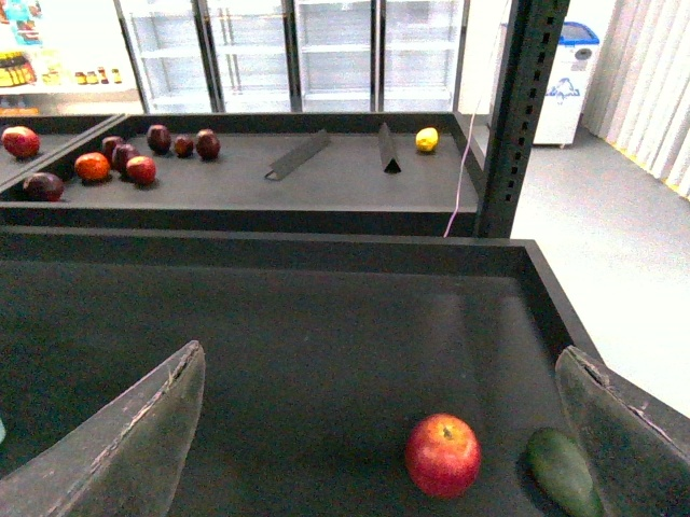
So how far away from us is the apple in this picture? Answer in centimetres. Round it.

45 centimeters

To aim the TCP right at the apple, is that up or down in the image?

down

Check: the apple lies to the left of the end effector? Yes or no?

no

